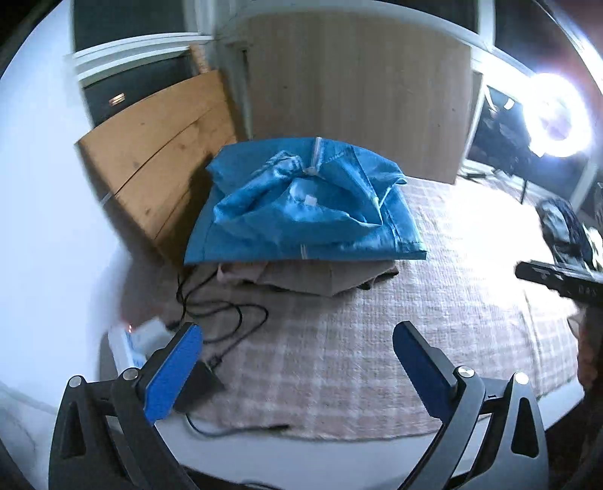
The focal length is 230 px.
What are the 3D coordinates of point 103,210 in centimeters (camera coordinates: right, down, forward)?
(-24.3, -5.5, 21.2)

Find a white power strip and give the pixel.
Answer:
(132,339)

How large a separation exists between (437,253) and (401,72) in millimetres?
356

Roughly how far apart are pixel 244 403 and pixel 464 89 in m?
0.685

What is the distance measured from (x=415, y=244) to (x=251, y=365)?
0.776 feet

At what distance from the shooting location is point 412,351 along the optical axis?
0.269 ft

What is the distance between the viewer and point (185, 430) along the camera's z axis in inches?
7.37

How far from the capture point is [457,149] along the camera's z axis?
41.4cm

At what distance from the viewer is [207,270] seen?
0.338 m

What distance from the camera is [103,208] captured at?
211mm

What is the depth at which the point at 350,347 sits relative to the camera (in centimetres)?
25.7

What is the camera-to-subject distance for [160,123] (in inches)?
10.02

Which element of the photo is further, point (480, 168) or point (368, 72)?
point (480, 168)

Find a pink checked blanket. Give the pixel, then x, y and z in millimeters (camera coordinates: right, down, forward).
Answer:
[358,339], at (74, 104, 263)

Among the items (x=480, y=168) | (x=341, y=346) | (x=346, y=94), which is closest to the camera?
(x=341, y=346)

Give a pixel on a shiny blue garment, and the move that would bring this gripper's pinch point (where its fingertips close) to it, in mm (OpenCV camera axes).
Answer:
(301,211), offset (4, -79, 109)

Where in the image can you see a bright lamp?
[557, 113]

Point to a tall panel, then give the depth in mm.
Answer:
(358, 94), 368 mm

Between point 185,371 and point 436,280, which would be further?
point 436,280

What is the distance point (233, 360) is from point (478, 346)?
0.332 meters

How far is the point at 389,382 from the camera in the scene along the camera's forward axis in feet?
0.732

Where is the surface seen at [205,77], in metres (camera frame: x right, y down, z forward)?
(-0.176, -0.340, 0.324)
